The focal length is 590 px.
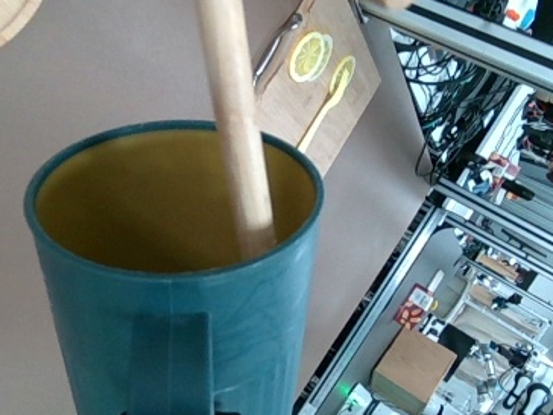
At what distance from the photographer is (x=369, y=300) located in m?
2.405

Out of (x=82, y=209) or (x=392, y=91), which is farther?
(x=392, y=91)

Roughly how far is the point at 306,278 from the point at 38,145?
1.123 ft

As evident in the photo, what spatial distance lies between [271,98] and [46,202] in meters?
0.536

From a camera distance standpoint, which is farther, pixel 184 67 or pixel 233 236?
pixel 184 67

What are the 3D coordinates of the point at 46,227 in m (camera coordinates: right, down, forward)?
(-0.061, 0.005, 0.150)

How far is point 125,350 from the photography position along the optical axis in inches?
5.46

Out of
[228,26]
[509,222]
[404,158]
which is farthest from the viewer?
[509,222]

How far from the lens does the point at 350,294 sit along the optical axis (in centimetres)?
169.0

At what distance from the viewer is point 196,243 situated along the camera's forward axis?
0.671 feet

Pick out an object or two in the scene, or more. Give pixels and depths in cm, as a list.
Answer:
- thin peg [231, 95]: 13.0 cm
- cup [172, 307]: 12.9 cm

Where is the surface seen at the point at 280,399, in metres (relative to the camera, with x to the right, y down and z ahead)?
(0.001, 0.055, 0.168)

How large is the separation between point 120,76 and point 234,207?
1.188ft

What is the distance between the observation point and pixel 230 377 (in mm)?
145

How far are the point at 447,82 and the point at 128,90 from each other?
0.945m

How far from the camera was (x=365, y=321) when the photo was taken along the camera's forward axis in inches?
95.29

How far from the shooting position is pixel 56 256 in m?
0.132

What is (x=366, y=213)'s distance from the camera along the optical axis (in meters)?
1.373
